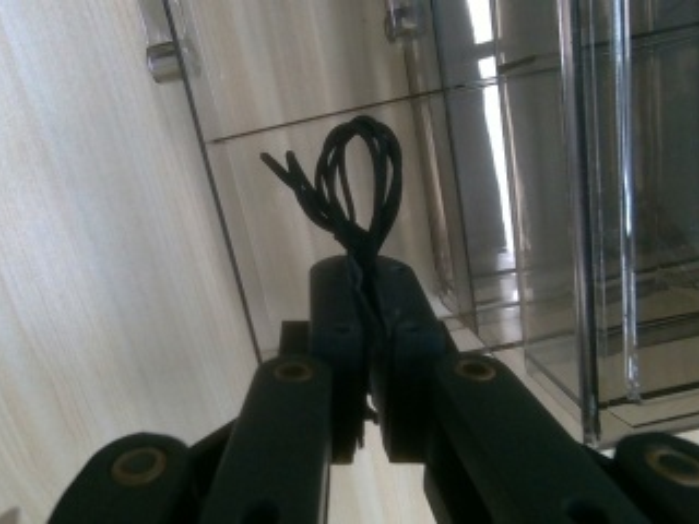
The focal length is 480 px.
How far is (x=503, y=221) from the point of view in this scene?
195 millimetres

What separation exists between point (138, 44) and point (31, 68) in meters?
0.040

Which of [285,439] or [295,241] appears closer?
[285,439]

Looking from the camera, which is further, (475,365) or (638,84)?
(638,84)

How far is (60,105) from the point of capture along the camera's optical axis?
0.166 m

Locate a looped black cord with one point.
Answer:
(354, 182)

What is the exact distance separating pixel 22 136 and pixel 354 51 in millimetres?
127

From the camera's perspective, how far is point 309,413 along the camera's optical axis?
0.063 m

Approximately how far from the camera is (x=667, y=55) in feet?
0.607

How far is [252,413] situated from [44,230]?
0.522 feet

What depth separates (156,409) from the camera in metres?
0.202

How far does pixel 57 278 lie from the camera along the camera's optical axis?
0.182m

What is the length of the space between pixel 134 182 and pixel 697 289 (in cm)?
23.7

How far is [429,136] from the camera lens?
7.21 inches

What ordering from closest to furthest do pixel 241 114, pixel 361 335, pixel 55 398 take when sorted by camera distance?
1. pixel 361 335
2. pixel 241 114
3. pixel 55 398

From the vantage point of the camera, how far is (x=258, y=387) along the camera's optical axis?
68 mm

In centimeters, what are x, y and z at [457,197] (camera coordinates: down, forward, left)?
(-2.5, 19.1, -4.2)

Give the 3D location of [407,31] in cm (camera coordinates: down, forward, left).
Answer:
(-8.3, 17.2, -2.0)
